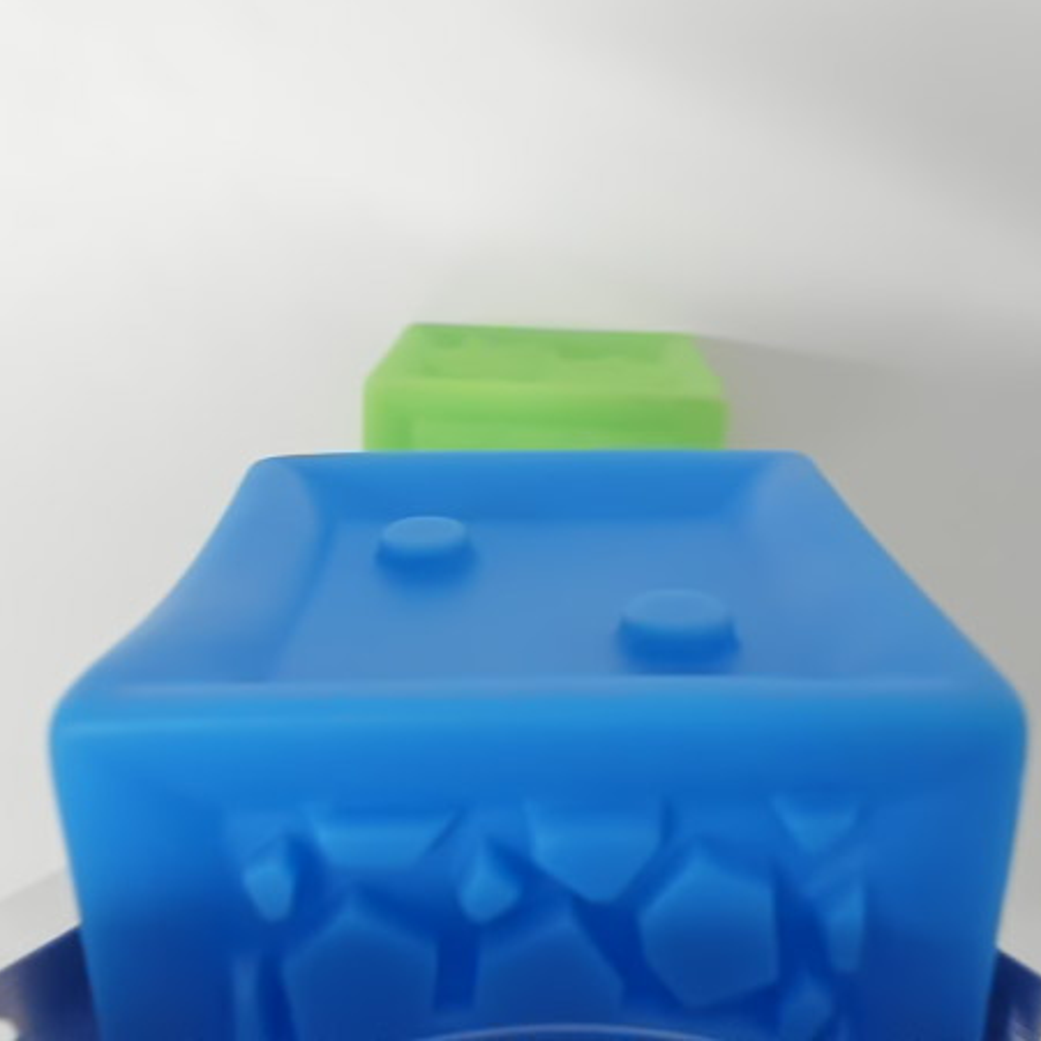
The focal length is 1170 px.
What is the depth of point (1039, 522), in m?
0.227
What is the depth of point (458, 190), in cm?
21.1
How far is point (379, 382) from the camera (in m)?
0.171
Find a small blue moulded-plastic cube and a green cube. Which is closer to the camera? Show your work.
Small blue moulded-plastic cube: pixel (492, 739), depth ≈ 6.8 cm
Green cube: pixel (455, 384), depth ≈ 17.1 cm
Comparison: 6.8 < 17.1
Answer: small blue moulded-plastic cube
